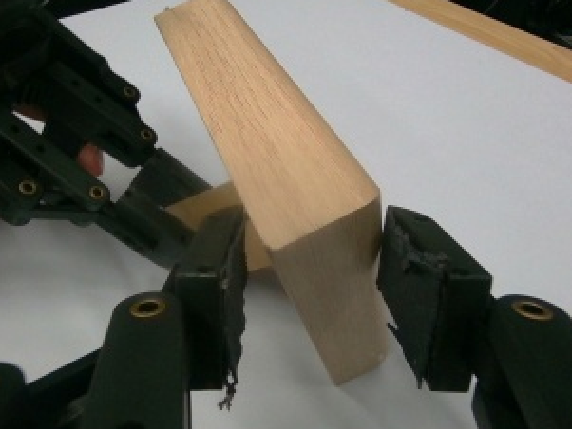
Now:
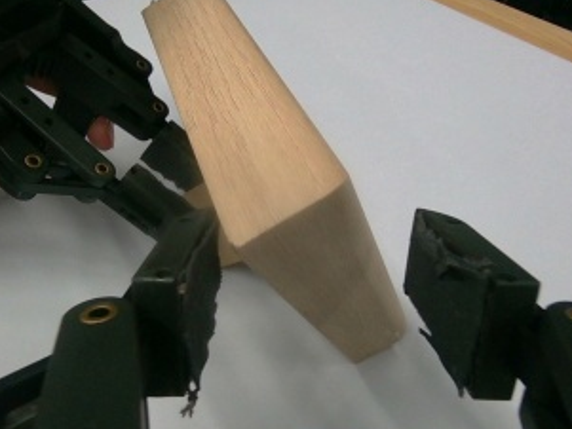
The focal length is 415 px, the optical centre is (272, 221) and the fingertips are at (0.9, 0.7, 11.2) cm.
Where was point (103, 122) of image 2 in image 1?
[92, 149]
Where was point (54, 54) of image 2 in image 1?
[41, 81]
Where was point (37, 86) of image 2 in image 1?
[25, 112]
